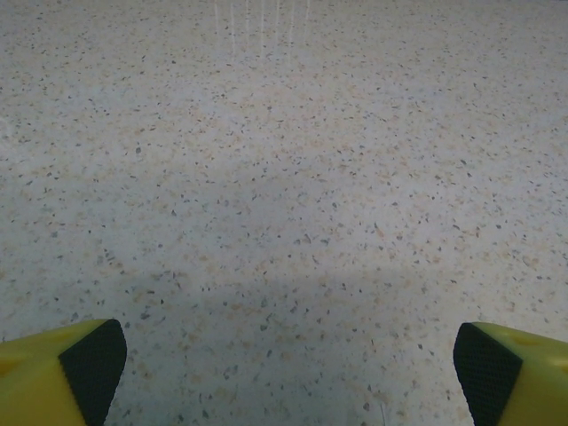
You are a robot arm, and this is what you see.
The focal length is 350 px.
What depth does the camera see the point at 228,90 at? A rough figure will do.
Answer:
approximately 26 centimetres
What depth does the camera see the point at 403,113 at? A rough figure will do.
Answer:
approximately 26 centimetres
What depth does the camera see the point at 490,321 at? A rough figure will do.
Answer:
approximately 16 centimetres
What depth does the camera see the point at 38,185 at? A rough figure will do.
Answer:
approximately 20 centimetres
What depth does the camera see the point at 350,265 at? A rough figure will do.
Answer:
approximately 18 centimetres
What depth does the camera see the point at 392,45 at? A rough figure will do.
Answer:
approximately 32 centimetres
